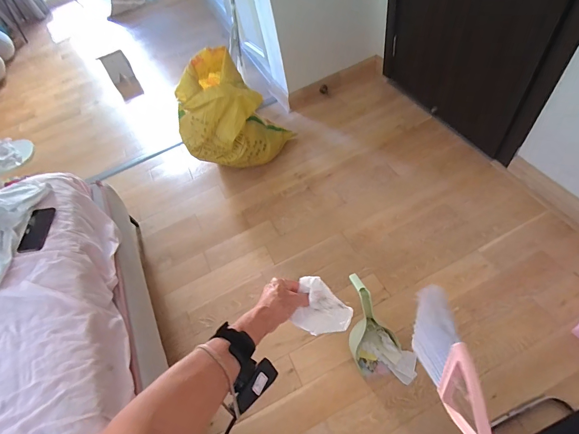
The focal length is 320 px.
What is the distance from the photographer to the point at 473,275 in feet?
4.035

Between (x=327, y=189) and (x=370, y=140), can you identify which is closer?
(x=327, y=189)

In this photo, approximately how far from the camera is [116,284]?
1.095m

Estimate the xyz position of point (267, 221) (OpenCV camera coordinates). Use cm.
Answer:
(-10.4, 2.1, 154.4)

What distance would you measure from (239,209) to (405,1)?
1.298 m

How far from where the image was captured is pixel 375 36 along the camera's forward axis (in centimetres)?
187.2

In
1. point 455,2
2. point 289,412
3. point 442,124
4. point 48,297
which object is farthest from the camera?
point 442,124

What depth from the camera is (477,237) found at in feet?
4.310

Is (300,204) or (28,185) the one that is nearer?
(28,185)

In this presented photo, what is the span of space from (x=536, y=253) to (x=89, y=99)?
2.921 meters

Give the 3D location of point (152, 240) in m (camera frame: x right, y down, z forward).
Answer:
(-0.678, 0.116, 1.598)

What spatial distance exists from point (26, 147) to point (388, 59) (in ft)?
6.624

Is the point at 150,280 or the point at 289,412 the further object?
the point at 150,280

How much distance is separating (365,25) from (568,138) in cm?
118.9

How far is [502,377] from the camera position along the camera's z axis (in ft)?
3.460

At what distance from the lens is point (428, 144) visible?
1655 mm

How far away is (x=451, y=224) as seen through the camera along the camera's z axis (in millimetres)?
1371

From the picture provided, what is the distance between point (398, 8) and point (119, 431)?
1.970 m

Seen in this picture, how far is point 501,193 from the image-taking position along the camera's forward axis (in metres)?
1.410

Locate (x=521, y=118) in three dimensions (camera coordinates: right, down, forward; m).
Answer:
(0.926, -0.391, 1.289)

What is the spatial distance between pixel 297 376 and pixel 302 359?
0.058m

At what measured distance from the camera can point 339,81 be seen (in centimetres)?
197.8

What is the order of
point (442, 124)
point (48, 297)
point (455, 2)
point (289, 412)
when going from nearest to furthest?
point (48, 297) → point (289, 412) → point (455, 2) → point (442, 124)
